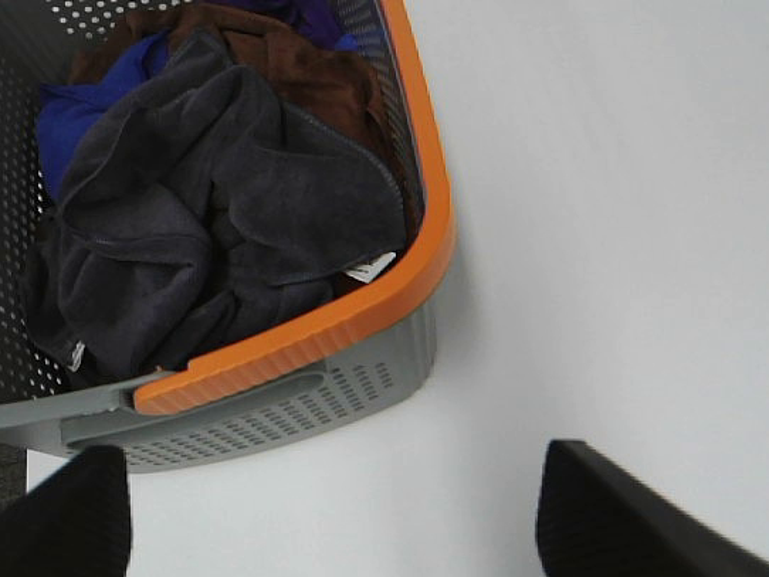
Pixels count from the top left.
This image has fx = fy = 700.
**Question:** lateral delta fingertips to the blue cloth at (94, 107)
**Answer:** left: 15.7 cm

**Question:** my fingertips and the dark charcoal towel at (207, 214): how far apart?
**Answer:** 34.1 cm

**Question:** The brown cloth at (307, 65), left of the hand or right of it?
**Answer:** left

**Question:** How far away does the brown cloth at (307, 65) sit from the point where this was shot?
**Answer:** 44.7 cm

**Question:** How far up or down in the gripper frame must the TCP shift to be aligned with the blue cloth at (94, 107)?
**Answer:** up: 3.1 cm

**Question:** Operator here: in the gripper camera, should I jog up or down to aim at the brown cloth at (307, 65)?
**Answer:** up

